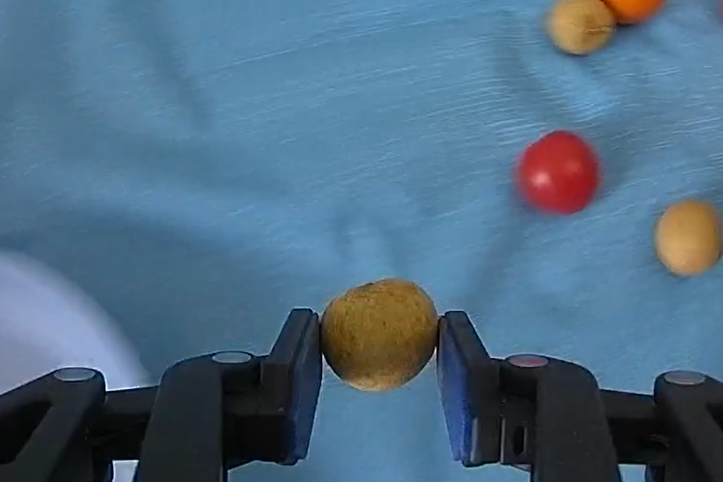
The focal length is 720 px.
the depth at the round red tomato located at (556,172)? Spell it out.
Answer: Two hundred sixty millimetres
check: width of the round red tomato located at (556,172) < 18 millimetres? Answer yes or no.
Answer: No
